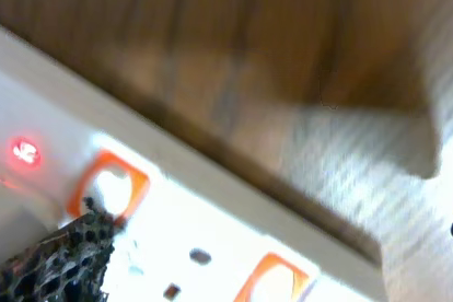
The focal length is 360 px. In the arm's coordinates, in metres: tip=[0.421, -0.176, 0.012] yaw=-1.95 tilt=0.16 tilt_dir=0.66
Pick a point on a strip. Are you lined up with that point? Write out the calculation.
Strip: pixel (171, 227)
Spot straight below the gripper: (268, 214)
Error right in the picture ≈ -0.025 m
Error up in the picture ≈ 0.001 m
Picture right, in the arm's axes = (cos(yaw), sin(yaw)) = (cos(-1.95), sin(-1.95)) = (-0.370, -0.929)
Picture up, in the arm's axes = (-sin(yaw), cos(yaw)) = (0.929, -0.370)
Move = error right · picture right + error up · picture up = -0.025 · (-0.370, -0.929) + 0.001 · (0.929, -0.370) = (0.010, 0.023) m
Target = tip + move = (0.421, -0.176) + (0.010, 0.023) = (0.431, -0.153) m
Distance to move = √(0.010² + 0.023²) = 0.025 m
Lined up (within 0.02 m)? 0.025 ≥ 0.02, so no
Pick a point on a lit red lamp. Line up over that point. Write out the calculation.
Lit red lamp: pixel (23, 151)
Spot straight below the gripper: (268, 214)
Error right in the picture ≈ -0.064 m
Error up in the picture ≈ 0.021 m
Picture right, in the arm's axes = (cos(yaw), sin(yaw)) = (cos(-1.95), sin(-1.95)) = (-0.370, -0.929)
Picture up, in the arm's axes = (-sin(yaw), cos(yaw)) = (0.929, -0.370)
Move = error right · picture right + error up · picture up = -0.064 · (-0.370, -0.929) + 0.021 · (0.929, -0.370) = (0.043, 0.052) m
Target = tip + move = (0.421, -0.176) + (0.043, 0.052) = (0.464, -0.124) m
Distance to move = √(0.043² + 0.052²) = 0.067 m
Lined up before the move (within 0.02 m)? 0.067 ≥ 0.02, so no
